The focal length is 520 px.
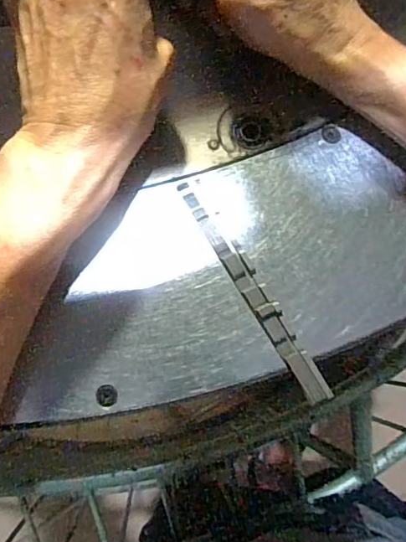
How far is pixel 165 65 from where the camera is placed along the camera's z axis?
0.247m

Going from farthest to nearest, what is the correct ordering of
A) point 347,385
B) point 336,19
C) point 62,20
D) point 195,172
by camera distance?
point 347,385, point 195,172, point 336,19, point 62,20

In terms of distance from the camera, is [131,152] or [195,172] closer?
[131,152]

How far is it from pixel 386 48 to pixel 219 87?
0.316ft

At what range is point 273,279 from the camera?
11.80 inches

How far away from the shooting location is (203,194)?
0.990ft

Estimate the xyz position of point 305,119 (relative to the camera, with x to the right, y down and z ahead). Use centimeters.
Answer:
(6.3, -9.6, 31.6)

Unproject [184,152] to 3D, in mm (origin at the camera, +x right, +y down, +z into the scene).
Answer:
(-12, -73, 306)

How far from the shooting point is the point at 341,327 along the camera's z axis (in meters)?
0.300

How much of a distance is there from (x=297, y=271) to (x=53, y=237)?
0.466 feet

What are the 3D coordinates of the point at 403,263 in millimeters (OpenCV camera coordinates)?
(113, -8, 310)

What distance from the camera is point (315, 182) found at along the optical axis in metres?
0.311

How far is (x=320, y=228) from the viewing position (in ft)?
1.008

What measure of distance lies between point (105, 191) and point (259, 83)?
0.446ft

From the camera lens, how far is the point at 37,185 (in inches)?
8.89

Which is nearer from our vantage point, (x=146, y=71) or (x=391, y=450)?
(x=146, y=71)

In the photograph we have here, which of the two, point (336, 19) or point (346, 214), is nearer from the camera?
point (336, 19)

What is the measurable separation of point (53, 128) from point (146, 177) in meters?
0.083

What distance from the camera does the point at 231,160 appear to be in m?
0.307

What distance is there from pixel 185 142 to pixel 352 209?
106 mm

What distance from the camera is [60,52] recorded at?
21.9cm

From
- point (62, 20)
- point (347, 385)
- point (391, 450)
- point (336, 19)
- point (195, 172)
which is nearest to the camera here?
point (62, 20)

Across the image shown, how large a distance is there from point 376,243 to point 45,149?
19.4 cm
